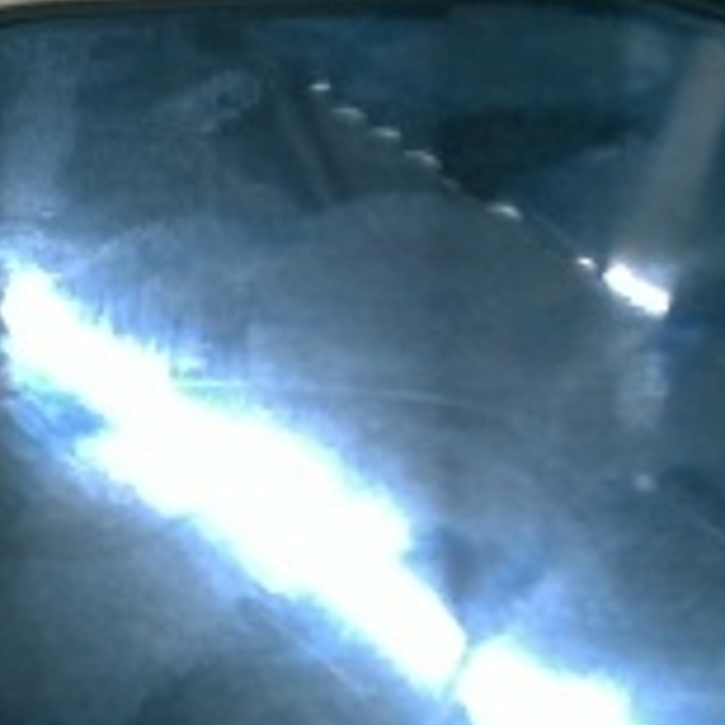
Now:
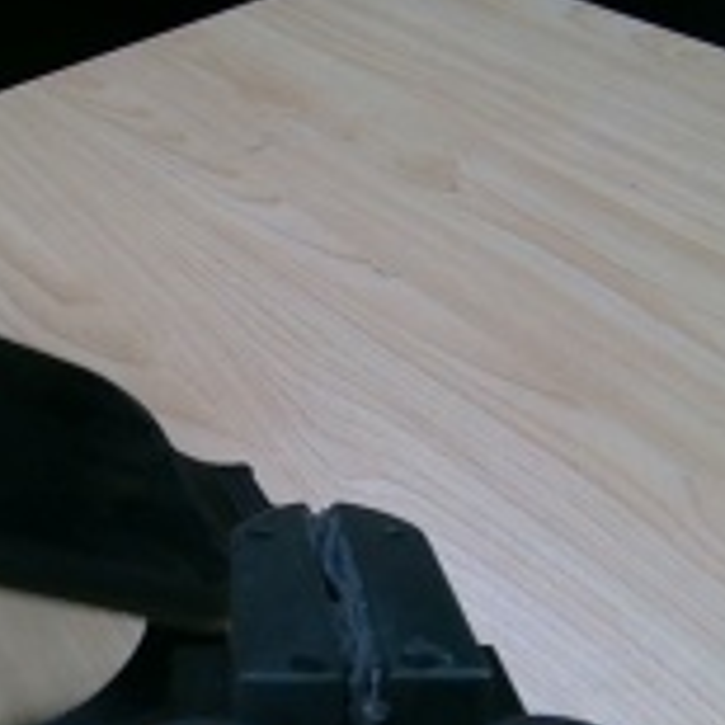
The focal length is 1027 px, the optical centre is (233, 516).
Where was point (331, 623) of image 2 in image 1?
on the gripper
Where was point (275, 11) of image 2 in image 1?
out of view
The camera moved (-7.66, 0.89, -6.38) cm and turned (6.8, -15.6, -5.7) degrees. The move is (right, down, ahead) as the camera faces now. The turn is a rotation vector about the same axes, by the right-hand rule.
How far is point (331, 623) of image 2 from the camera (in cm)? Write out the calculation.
Same point in image 1: it moves with the camera, so can't triangulate
Estimated depth: about 8.8 cm
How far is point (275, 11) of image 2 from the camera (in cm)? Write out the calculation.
Same point in image 1: out of view, so can't triangulate
Estimated depth: about 59.6 cm
